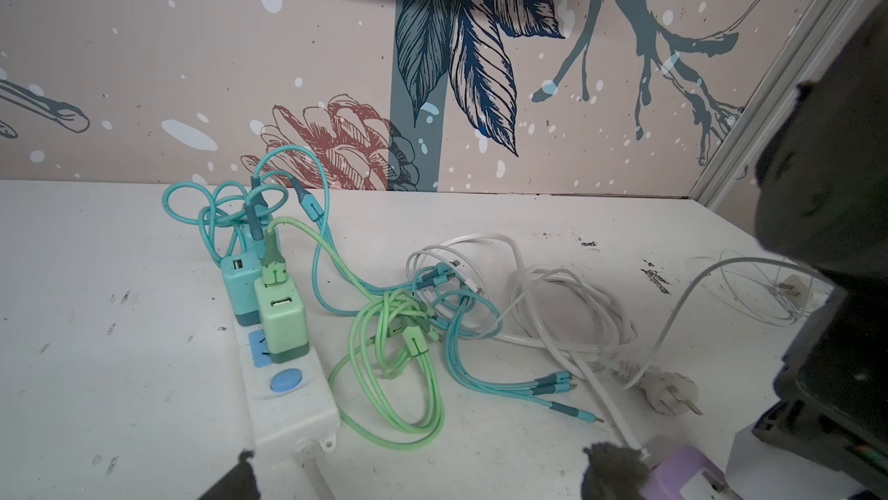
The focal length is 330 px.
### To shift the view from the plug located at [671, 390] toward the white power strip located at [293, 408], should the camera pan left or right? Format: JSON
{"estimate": "left"}

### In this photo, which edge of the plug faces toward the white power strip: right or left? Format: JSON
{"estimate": "left"}

